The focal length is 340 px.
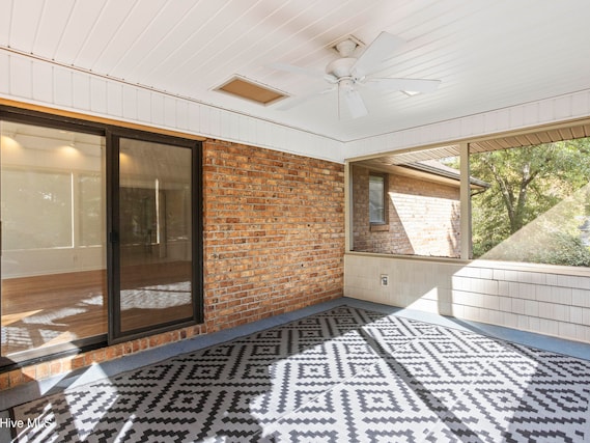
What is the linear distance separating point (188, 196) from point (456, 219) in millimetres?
4175

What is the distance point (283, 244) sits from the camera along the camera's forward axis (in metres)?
4.92

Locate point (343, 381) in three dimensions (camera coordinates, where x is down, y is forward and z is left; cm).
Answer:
(133, 283, -40)

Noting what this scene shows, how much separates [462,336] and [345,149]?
343cm

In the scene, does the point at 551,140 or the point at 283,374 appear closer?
the point at 283,374

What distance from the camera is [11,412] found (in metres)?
2.37

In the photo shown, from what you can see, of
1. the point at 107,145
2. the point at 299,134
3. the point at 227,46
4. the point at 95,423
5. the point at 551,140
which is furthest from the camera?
the point at 299,134

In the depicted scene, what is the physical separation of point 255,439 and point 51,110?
3.11m

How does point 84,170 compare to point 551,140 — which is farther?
point 84,170

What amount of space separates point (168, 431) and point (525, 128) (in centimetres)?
474

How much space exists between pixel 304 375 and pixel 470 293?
2.76m

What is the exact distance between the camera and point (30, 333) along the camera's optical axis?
11.8ft

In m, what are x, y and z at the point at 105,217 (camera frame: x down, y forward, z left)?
(-0.04, 3.34, 1.88)

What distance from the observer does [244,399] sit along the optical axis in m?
2.54

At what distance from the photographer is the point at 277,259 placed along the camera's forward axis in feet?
15.8

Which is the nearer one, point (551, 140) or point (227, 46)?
point (227, 46)

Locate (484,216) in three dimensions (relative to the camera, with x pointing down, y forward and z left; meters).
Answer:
(-0.07, 4.52, -2.50)

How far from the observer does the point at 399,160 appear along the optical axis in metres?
5.60

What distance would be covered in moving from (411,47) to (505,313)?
3.40 meters

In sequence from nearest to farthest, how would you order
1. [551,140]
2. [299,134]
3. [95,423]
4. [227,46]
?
[95,423] < [227,46] < [551,140] < [299,134]

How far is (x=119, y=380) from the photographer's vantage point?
9.29 ft

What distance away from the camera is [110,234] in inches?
130

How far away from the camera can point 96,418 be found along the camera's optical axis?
2290 mm
